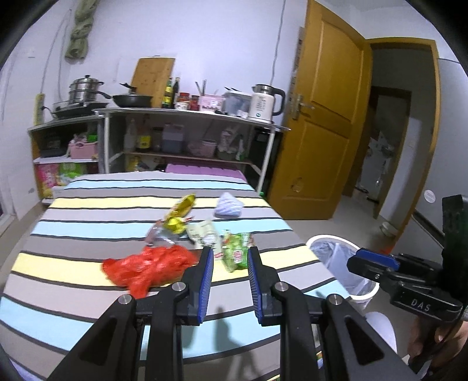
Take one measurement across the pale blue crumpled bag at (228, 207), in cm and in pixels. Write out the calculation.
Physical size ≈ 5.6 cm
Opposite edges: (217, 202), (241, 213)
Size in the image = √((241 − 217)² + (213 − 202)²) = 26 px
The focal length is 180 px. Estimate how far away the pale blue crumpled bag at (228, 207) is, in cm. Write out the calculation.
Depth = focal length × physical size ÷ size in the image = 180 × 5.6 ÷ 26 = 38.8 cm
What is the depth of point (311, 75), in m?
0.920
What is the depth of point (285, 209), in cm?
142.1
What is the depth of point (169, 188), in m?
0.469
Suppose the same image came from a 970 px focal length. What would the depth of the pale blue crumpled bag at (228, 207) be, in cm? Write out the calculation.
Depth = focal length × physical size ÷ size in the image = 970 × 5.6 ÷ 26 = 208.9 cm
